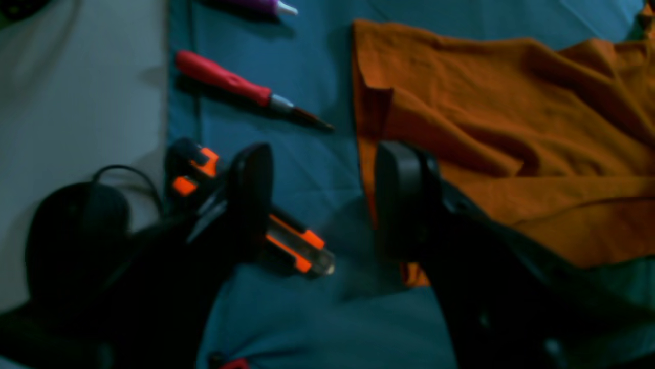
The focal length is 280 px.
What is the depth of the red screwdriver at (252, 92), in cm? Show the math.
True size ≈ 14.1 cm
Edge pixels: (176, 58), (333, 128)
Apparent size = √((333 - 176)² + (128 - 58)²) = 172 px
Depth = focal length · true size / apparent size = 280 · 14.1 / 172 = 23.0 cm
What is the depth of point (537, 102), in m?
0.28
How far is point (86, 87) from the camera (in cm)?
22.9
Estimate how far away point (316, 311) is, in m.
0.23
